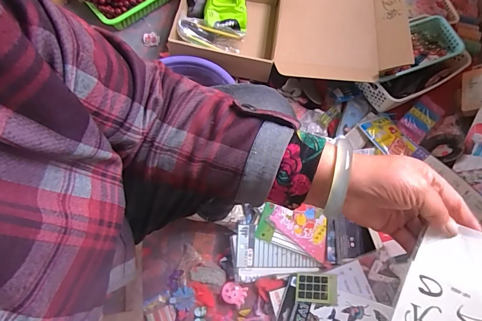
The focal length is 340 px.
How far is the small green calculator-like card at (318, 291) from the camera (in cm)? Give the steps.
Endpoints: (295, 289), (337, 289)
True size ≈ 8.5 cm
Size in pixels = 337 − 295 = 42 px
Depth = focal length × true size / size in pixels = 340 × 8.5 / 42 = 68.8 cm
